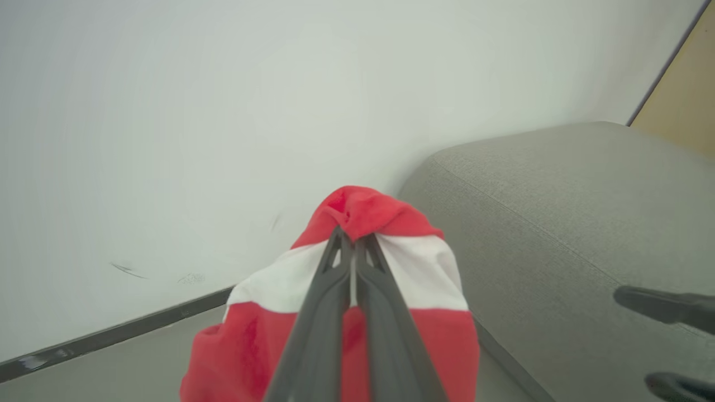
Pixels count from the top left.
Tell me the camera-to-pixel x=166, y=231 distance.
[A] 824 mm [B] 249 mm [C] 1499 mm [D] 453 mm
[D] 453 mm

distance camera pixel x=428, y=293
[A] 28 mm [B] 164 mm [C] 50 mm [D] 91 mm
[D] 91 mm

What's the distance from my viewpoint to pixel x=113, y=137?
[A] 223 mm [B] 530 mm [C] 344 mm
[C] 344 mm

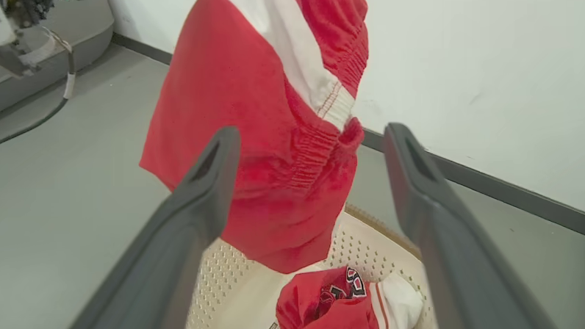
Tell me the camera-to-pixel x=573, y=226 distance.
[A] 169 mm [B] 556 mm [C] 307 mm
[B] 556 mm

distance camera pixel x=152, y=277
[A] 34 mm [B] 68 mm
[B] 68 mm

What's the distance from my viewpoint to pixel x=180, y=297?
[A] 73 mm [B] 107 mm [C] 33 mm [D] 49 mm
[A] 73 mm

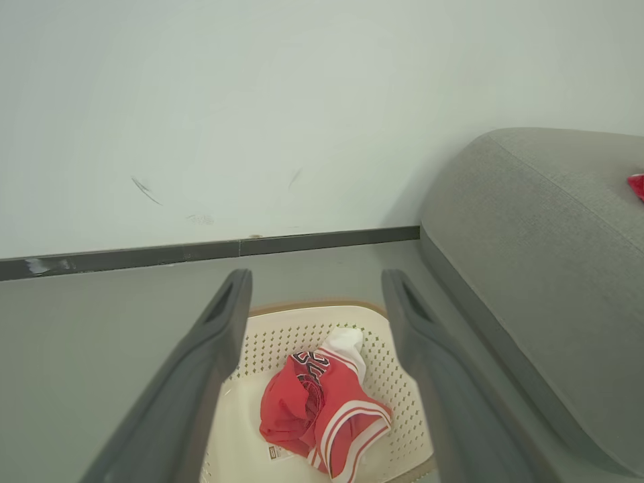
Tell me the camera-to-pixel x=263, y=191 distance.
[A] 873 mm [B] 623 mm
[B] 623 mm

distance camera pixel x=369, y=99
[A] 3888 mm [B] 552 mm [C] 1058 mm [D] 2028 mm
[B] 552 mm

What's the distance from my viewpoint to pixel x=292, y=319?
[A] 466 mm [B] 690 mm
[A] 466 mm

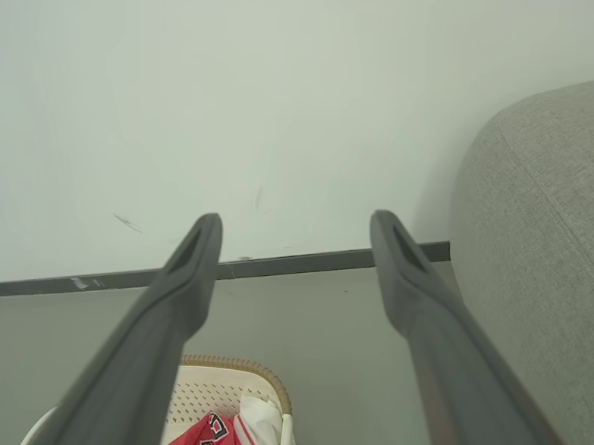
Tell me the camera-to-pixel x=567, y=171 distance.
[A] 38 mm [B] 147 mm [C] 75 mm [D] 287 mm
[D] 287 mm

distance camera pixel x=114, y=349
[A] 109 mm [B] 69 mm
[B] 69 mm

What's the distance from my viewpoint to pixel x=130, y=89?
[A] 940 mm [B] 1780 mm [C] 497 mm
[C] 497 mm

